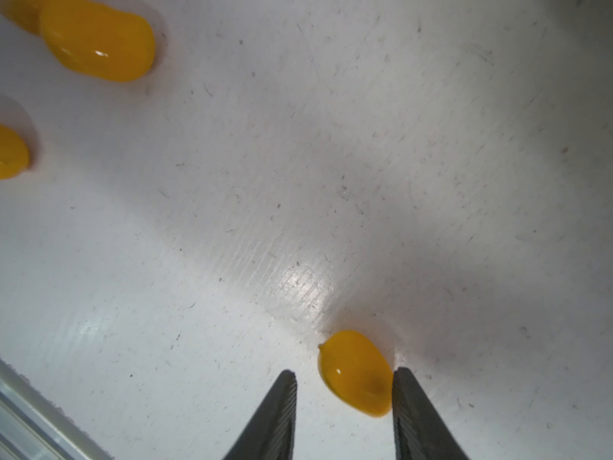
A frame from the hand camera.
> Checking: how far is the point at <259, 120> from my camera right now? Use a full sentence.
In this image, the depth of the point at <259, 120> is roughly 10.6 cm.
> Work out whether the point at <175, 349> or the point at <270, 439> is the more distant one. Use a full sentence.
Out of the point at <175, 349> and the point at <270, 439>, the one further from the camera is the point at <175, 349>.
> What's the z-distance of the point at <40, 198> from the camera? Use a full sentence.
From the viewpoint of this photo, the point at <40, 198> is 13.9 cm away.
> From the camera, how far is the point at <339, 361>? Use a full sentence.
From where the picture was taken, the point at <339, 361> is about 10.1 cm away.
